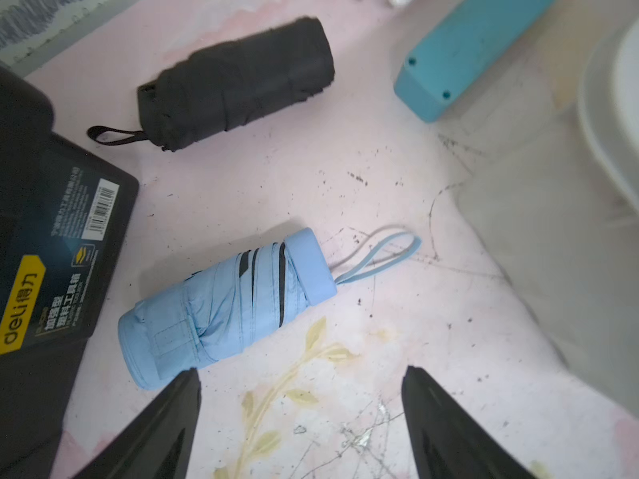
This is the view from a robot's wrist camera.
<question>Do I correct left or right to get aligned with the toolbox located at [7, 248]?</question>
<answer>left</answer>
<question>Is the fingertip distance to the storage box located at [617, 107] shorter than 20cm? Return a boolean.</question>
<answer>true</answer>
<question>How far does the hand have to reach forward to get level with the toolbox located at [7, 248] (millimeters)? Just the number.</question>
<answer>56</answer>
